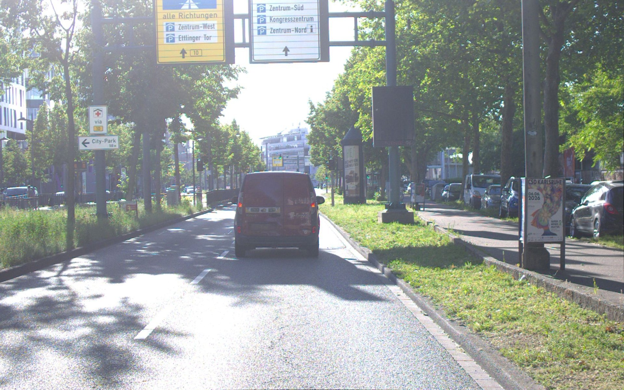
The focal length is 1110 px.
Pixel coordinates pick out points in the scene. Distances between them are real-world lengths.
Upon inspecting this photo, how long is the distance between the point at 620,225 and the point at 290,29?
1399 centimetres

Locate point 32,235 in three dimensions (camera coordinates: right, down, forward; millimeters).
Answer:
(-5502, 869, 22052)

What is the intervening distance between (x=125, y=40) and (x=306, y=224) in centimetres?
1820

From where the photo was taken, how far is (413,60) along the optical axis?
143ft

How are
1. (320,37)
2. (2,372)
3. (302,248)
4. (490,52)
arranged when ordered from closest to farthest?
(2,372) → (302,248) → (320,37) → (490,52)

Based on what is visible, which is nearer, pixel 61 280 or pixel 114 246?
pixel 61 280

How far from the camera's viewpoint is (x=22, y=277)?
18.1 metres

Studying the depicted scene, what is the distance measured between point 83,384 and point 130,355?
142cm

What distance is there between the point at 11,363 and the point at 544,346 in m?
4.56

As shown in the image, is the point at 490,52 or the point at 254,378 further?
the point at 490,52

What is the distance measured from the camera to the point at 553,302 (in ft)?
40.7

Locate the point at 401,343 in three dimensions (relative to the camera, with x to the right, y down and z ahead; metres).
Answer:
(0.88, 1.46, 10.73)

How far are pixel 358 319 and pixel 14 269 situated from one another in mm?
7794

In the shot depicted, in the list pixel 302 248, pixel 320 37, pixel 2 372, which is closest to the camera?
pixel 2 372

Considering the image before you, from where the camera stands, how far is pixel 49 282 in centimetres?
1773

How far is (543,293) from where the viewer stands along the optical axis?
1293 cm

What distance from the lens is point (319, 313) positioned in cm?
1322

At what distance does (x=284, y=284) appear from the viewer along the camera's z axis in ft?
55.4

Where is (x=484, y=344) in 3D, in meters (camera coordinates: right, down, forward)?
(1.56, 1.37, 9.97)

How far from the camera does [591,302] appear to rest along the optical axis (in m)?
11.1

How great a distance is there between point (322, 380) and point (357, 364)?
0.78 m

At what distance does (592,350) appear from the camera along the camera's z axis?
9118mm

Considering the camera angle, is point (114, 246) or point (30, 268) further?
point (114, 246)
